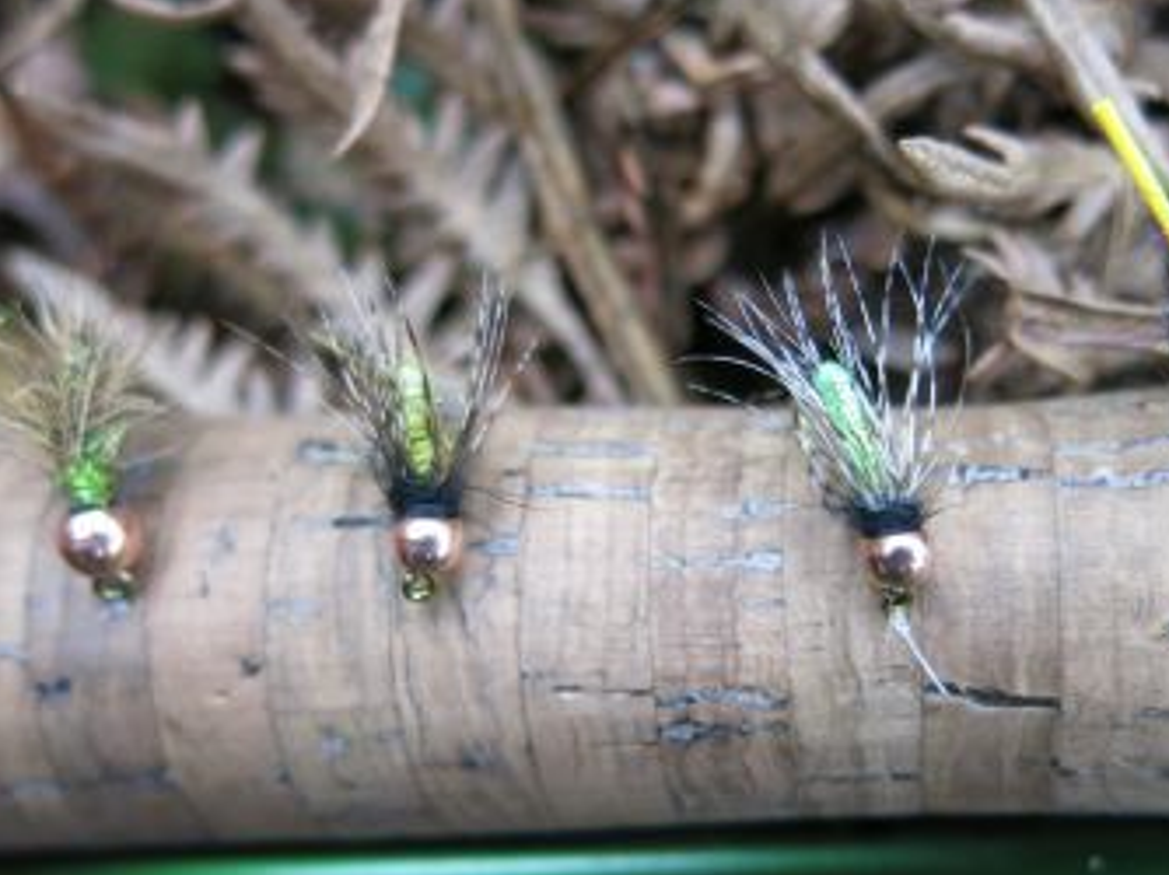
Q: What's the as-the-crow-flies distance from the olive bodied fly located at column 862, row 411 to pixel column 1048, row 274 (m)? Use a full sentence.
A: The distance separating the olive bodied fly located at column 862, row 411 and pixel column 1048, row 274 is roughly 0.025 meters.
Q: What's the as-the-crow-flies distance from pixel column 1149, row 593 to pixel column 866, row 47 (m)? Use a full sentence.
A: The distance separating pixel column 1149, row 593 and pixel column 866, row 47 is roughly 0.050 meters.
Q: Depth reading at the olive bodied fly located at column 862, row 411 (m)? Use a full sentence.
A: Measured from the camera, the olive bodied fly located at column 862, row 411 is 0.150 meters away.
Q: Which one is farther, camera-wise: pixel column 1149, row 593 or pixel column 866, row 47? Use a full sentence.
A: In this photo, of pixel column 1149, row 593 and pixel column 866, row 47, the more distant one is pixel column 866, row 47.
Q: Is the separation between pixel column 1048, row 274 and the camera under 0.3 meters? (Y/N)
A: Y
